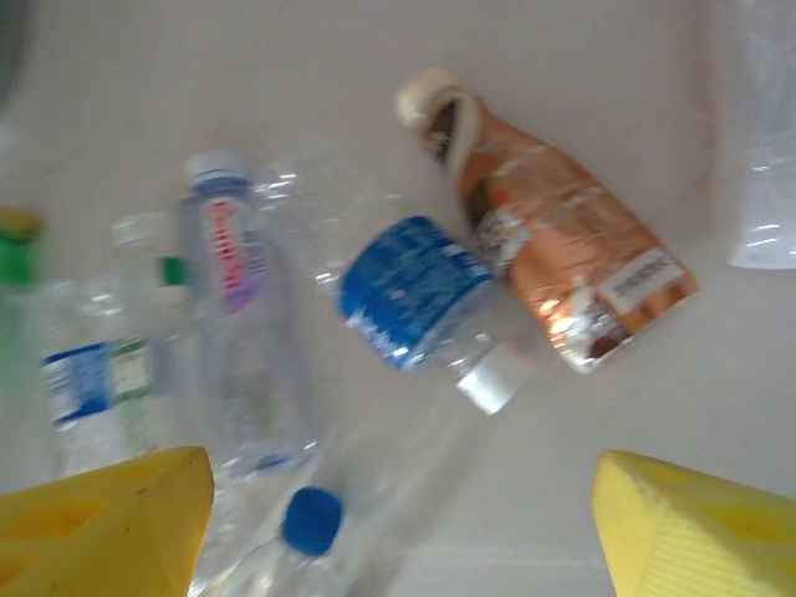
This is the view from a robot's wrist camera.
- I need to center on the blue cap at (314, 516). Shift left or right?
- Left.
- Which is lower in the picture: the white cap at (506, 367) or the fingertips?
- The fingertips.
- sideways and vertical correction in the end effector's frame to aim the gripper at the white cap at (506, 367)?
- Right by 4.5 cm, down by 4.7 cm.
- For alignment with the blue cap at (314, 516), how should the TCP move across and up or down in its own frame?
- Left by 4.4 cm, down by 13.9 cm.
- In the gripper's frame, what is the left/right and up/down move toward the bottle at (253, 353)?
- Left by 7.7 cm, down by 6.8 cm.
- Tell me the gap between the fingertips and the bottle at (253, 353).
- 17.8 cm.
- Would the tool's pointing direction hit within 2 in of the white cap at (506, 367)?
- No.
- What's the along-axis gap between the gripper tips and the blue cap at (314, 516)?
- 10.3 cm.
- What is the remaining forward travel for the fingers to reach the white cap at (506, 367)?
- 10.3 cm.
